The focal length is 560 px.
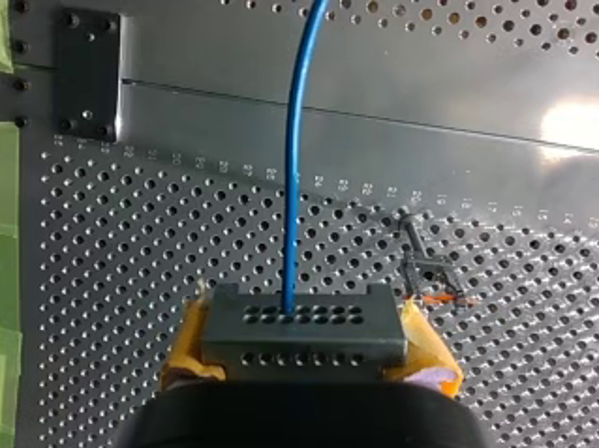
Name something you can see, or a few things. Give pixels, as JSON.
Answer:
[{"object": "connector", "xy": [305, 325]}]

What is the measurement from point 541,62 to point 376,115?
4.93 inches

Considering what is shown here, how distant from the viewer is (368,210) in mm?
465

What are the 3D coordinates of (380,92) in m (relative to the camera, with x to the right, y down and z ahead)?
(0.062, -0.101, 0.441)

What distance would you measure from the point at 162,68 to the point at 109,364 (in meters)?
0.273

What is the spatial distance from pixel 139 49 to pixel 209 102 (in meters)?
0.067

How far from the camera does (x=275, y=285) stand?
48.9cm

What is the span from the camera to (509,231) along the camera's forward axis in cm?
46.0

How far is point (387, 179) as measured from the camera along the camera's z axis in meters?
0.457

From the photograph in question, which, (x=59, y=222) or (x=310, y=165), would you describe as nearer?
(x=310, y=165)

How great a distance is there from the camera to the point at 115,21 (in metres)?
0.439

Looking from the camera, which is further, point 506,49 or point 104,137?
point 104,137

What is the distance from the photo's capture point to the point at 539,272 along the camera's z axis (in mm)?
466

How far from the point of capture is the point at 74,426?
0.543 m

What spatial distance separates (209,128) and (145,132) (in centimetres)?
5.3

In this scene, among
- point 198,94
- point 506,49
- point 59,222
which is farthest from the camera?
point 59,222

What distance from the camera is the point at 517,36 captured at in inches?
16.62

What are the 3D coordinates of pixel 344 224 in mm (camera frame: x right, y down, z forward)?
(37, 0, 470)
